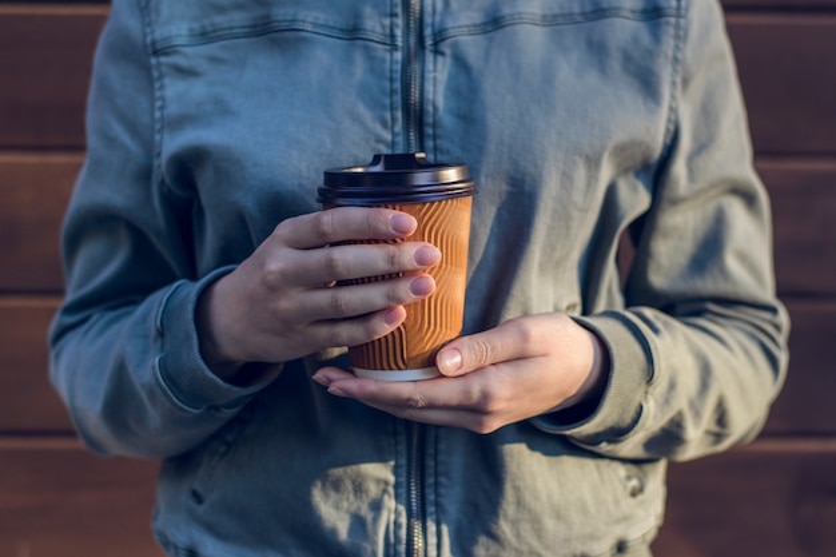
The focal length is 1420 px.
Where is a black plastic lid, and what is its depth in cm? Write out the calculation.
Pixel: (395, 182)
Edge pixels: (318, 190), (470, 178)
Size in the image = √((470 - 318)² + (190 - 178)²) = 152 px
True size ≈ 8.6 cm
Depth = focal length × true size / size in the image = 1420 × 8.6 / 152 = 80.3 cm
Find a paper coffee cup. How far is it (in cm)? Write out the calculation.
Pixel: (438, 230)
Edge pixels: (409, 155), (417, 380)
Size in the image = √((417 - 409)² + (380 - 155)²) = 225 px
True size ≈ 13.0 cm
Depth = focal length × true size / size in the image = 1420 × 13.0 / 225 = 82.0 cm
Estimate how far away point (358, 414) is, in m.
0.93
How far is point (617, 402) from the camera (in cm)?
89.7
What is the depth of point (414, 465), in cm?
92.1
